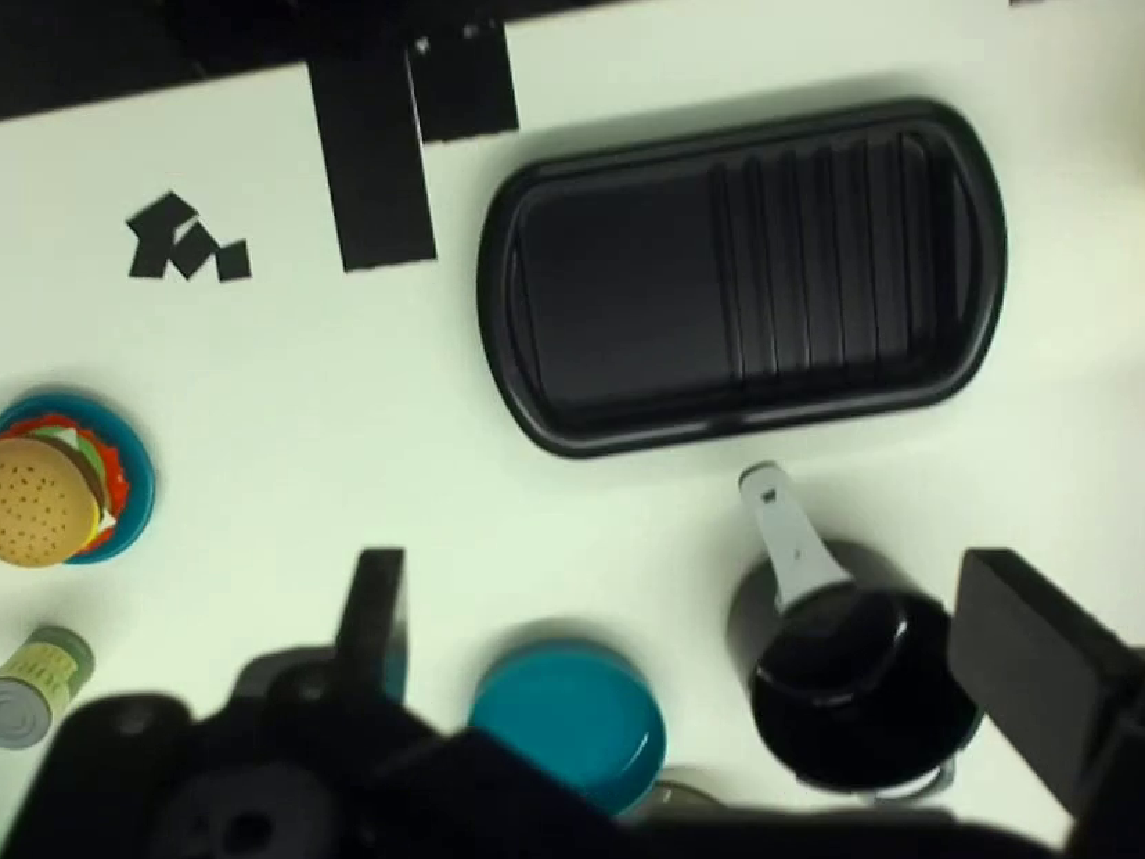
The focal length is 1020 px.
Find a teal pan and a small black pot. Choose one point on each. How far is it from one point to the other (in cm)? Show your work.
Teal pan: pixel (576, 723), depth ~ 60.0 cm
Small black pot: pixel (863, 692), depth ~ 57.6 cm
Difference in the image plane ~ 16.2 cm
Depth difference = 60.0 - 57.6 = 2.4 cm
Straight-line distance = sqrt(difference in the image plane**2 + depth difference**2) = sqrt(16.2**2 + 2.4**2) = 16.4 cm
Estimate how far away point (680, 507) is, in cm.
56.5
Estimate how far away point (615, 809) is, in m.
0.60
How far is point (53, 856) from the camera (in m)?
0.09
